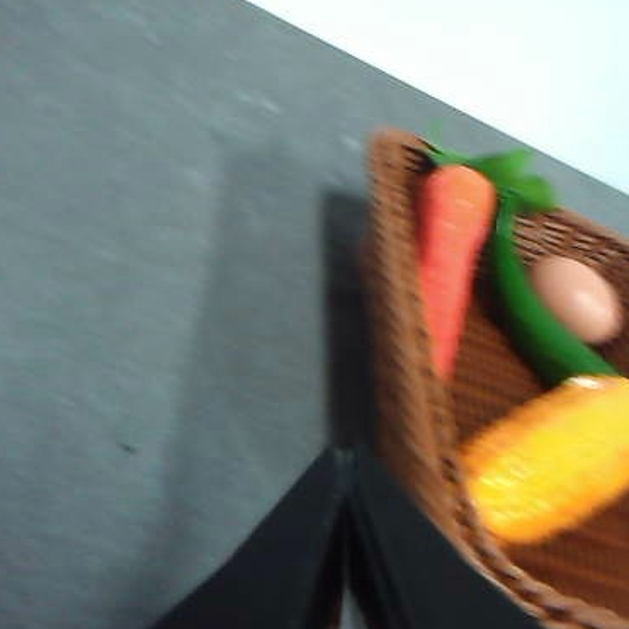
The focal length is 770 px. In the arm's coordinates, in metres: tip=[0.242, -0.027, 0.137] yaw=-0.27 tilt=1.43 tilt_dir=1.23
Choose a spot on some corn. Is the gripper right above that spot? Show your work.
Corn: pixel (563, 456)
Where the gripper would land: below the image
Gap right in the image: about 0.119 m
Gap up in the image: about 0.121 m
Image right, in the arm's axes = (cos(yaw), sin(yaw)) = (cos(-0.27), sin(-0.27)) = (0.964, -0.267)
Image up, in the arm's axes = (-sin(yaw), cos(yaw)) = (0.267, 0.964)
Move = gap right * image right + gap up * image up = 0.119 * (0.964, -0.267) + 0.121 * (0.267, 0.964) = (0.147, 0.085) m
Target = tip + move = (0.242, -0.027) + (0.147, 0.085) = (0.389, 0.058) m
Length of the move = sqrt(0.147^2 + 0.085^2) = 0.170 m
Lined up (within 0.02 m)? 0.170 >= 0.02, so no
